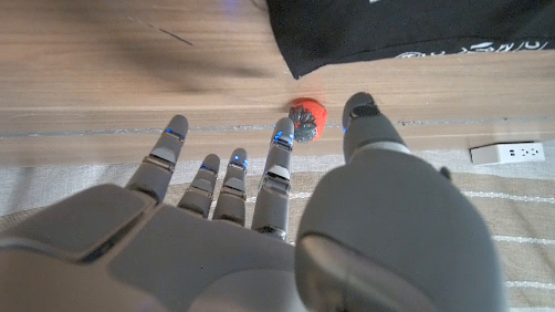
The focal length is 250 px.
For the log: distance between the small red toy strawberry seen at (x=305, y=117) and the white power strip seen at (x=505, y=153) (inches)? -> That's roughly 26.8 inches.
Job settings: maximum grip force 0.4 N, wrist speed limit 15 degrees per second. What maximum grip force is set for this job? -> The maximum grip force is set to 0.4 N.
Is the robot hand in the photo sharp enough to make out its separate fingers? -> Yes, clear enough
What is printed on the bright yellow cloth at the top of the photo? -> The cloth is black rather than yellow, and it has white lettering on it.
Kindly provide the distance between pixel (x=153, y=138) and pixel (x=522, y=234). Give it in inches. -> Straight line: 37.2 inches.
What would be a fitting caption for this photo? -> A grey robot hand reaches toward a small red object on a wooden surface.
